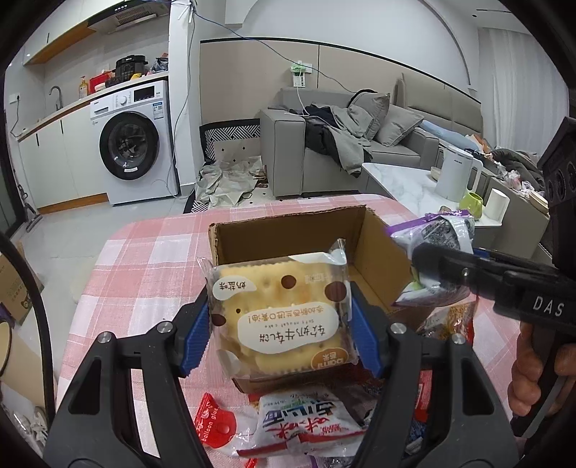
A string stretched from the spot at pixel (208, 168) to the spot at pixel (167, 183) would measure 0.5 metres.
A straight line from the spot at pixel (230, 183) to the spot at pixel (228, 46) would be 1.4 metres long.
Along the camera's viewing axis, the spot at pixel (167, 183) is 1.8 metres out.
